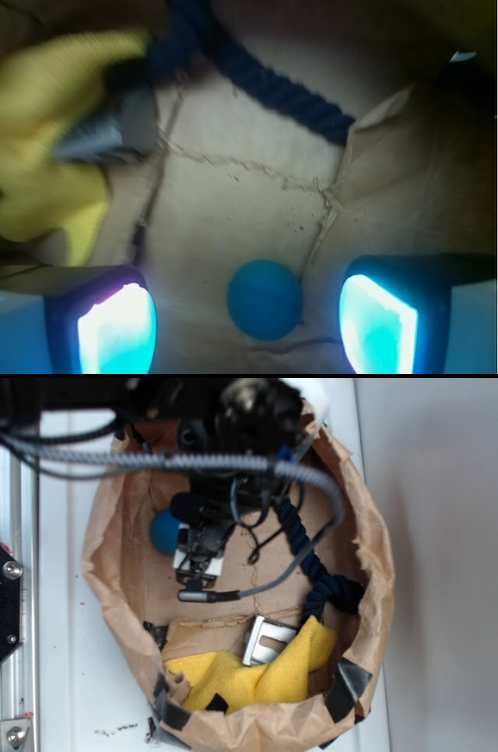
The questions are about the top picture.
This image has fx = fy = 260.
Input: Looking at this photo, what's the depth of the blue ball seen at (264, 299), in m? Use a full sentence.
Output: The blue ball seen at (264, 299) is at a depth of 0.124 m.
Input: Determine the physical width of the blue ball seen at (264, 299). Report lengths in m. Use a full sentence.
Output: The blue ball seen at (264, 299) is approximately 0.037 m in width.
